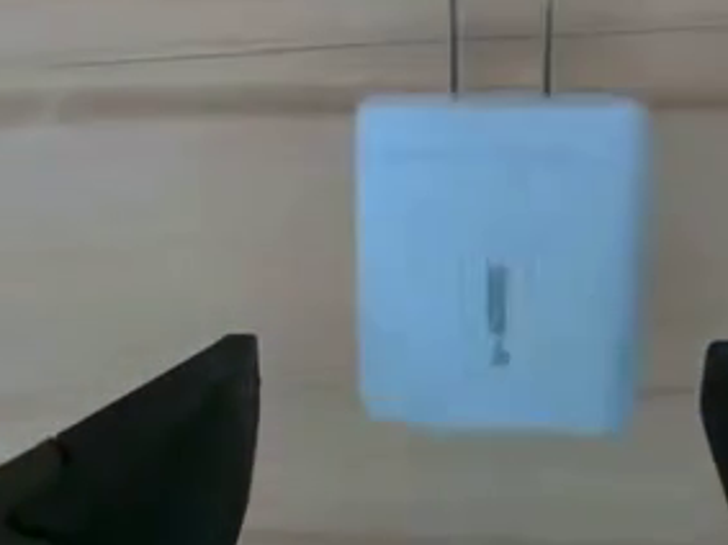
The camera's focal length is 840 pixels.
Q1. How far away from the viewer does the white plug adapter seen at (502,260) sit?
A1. about 11.3 centimetres

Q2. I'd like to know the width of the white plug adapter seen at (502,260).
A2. about 3.9 centimetres

